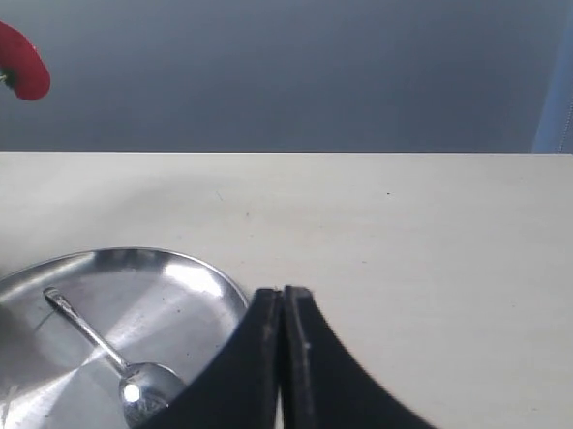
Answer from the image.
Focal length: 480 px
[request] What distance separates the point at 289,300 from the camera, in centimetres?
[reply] 10.9 cm
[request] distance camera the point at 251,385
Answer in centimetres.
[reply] 7.5 cm
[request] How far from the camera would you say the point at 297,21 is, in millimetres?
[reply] 884 mm
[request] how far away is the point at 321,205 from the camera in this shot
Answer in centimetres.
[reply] 56.0 cm
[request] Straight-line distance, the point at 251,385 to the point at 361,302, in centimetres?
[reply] 34.9 cm
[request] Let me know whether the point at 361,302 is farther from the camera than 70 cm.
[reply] no
